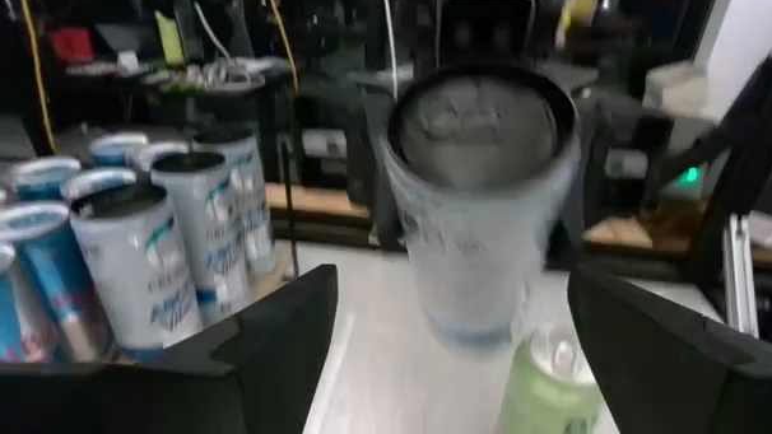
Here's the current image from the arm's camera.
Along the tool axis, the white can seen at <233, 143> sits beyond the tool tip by 271 mm.
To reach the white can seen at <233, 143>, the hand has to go left.
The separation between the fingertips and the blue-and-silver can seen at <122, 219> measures 231 mm.
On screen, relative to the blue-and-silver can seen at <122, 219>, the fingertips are lower.
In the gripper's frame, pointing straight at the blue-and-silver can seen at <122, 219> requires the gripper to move down.
